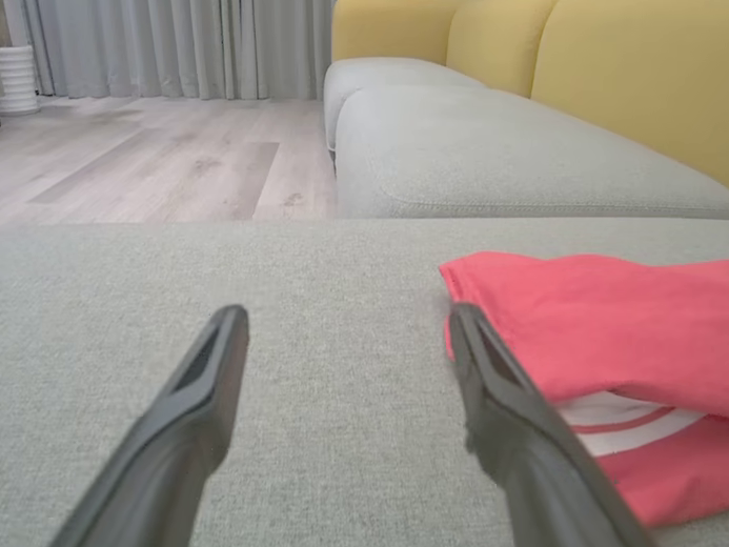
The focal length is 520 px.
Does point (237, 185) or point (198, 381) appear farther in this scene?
point (237, 185)

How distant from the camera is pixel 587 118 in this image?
50.40 inches

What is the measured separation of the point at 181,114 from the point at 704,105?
2702 mm

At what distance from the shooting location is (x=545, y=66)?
1538 millimetres

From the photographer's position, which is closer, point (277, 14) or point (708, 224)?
point (708, 224)

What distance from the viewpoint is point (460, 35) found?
2.421 metres

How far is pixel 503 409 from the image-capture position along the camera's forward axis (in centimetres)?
7.7

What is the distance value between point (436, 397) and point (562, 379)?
63mm

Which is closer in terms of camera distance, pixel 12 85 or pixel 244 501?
pixel 244 501

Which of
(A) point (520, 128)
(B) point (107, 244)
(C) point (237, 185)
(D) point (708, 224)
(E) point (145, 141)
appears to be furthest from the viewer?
(E) point (145, 141)

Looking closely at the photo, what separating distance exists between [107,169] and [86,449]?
1943mm

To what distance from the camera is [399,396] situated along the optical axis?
250 mm

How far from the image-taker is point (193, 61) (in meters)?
3.443

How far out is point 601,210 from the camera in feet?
2.238

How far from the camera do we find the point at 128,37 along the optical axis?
3.344 metres

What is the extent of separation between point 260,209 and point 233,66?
2.342m

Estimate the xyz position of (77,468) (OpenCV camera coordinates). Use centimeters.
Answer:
(-12.0, 8.2, 20.7)

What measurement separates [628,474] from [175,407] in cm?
19.4

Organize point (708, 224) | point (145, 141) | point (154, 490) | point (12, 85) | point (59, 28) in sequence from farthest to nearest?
point (59, 28), point (12, 85), point (145, 141), point (708, 224), point (154, 490)

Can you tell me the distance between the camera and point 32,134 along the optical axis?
7.891 ft

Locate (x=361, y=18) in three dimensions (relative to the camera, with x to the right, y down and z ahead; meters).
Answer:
(-0.018, -1.305, 2.624)

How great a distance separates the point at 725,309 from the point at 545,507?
0.238m

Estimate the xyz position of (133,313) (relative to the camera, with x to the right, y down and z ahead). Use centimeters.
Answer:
(-14.1, 2.5, 30.6)
